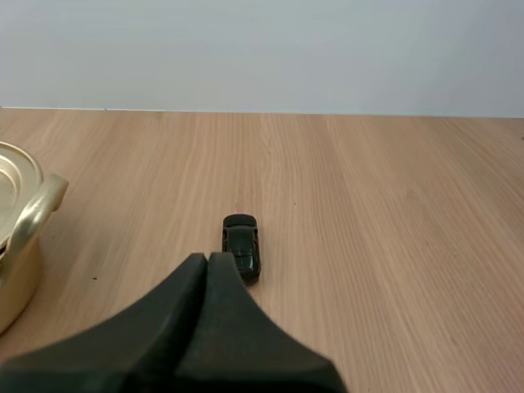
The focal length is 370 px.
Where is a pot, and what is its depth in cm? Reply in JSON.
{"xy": [1, 269], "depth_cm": 19.4}
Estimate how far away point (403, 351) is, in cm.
22.8
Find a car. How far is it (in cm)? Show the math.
Position in the image: (241, 244)
Edges: (222, 250), (258, 247)
Apparent span = √((258 - 222)² + (250 - 247)²) = 36 px
Real span ≈ 2.8 cm
Distance from the camera = focal length × real span / apparent span = 370 × 2.8 / 36 = 28.8 cm
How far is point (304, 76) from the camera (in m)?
0.460
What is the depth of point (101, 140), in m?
0.424
